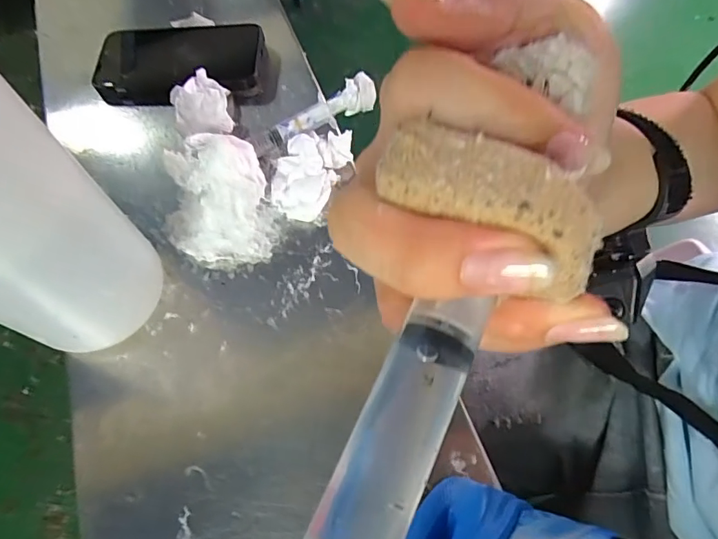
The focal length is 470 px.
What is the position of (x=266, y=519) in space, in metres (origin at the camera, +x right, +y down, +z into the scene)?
(-0.053, 0.144, 0.274)

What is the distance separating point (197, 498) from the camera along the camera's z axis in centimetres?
28.0

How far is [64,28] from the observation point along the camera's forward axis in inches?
18.43

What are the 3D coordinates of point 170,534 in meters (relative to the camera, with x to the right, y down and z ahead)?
(-0.108, 0.152, 0.272)

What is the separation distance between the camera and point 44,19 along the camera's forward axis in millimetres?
463

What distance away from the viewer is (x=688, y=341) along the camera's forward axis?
0.365 m

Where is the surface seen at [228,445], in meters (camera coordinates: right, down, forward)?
(-0.080, 0.108, 0.292)

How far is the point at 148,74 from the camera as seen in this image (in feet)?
1.483

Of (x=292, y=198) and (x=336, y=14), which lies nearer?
(x=292, y=198)

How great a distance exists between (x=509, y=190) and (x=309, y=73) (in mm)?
383

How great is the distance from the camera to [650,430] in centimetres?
37.5

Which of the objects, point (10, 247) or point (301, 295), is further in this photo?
point (301, 295)

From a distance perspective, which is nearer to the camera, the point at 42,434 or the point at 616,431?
the point at 42,434

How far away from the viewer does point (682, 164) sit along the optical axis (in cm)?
23.0

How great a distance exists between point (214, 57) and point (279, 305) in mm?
264

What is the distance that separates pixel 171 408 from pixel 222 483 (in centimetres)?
5.8

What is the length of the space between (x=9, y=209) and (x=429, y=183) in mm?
229

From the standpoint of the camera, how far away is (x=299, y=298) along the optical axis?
332 millimetres

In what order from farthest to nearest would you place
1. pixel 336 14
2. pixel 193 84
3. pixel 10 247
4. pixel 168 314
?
pixel 336 14, pixel 193 84, pixel 168 314, pixel 10 247

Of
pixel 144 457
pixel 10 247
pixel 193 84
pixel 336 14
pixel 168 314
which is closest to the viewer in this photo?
pixel 10 247

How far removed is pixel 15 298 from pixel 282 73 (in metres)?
0.291

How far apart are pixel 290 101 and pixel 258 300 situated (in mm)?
187

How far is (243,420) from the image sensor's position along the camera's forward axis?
299mm
